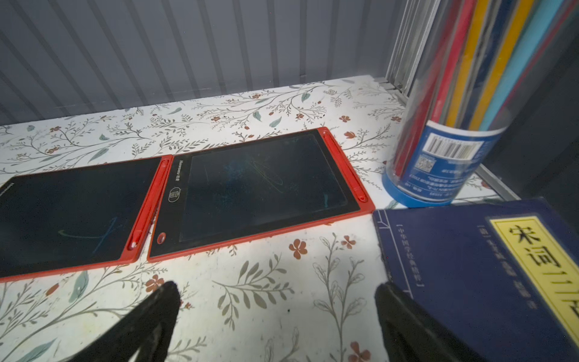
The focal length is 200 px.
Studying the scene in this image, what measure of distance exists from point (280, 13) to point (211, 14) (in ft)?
0.375

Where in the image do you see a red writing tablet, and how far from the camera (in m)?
(263,188), 0.223 m

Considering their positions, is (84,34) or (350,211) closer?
(350,211)

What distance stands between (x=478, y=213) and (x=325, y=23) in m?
0.353

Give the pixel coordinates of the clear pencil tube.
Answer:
(445, 162)

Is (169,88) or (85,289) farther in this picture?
(169,88)

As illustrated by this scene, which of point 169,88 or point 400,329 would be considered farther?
point 169,88

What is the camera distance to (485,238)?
0.521ft

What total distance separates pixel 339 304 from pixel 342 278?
18 mm

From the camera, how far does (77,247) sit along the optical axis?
189 millimetres

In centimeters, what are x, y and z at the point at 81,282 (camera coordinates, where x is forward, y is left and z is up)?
(17.3, 17.0, -8.4)

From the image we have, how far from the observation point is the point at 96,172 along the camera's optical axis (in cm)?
25.8

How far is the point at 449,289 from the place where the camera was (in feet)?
0.465

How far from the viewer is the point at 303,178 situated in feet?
0.750

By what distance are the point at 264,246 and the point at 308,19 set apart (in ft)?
1.199

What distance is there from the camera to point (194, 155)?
267 millimetres

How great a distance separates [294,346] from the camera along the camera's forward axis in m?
0.136

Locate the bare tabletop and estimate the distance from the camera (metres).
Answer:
[281, 244], 0.183 metres

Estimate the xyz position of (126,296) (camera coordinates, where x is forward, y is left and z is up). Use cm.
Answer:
(16.4, 12.4, -9.0)

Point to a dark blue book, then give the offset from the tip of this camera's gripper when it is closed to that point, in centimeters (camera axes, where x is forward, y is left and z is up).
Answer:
[454,266], offset (5.5, -12.9, -1.1)

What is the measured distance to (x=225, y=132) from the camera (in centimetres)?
30.7

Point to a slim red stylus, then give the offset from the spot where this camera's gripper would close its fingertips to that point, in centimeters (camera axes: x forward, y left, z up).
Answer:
[344,165], offset (14.3, -7.4, 6.3)
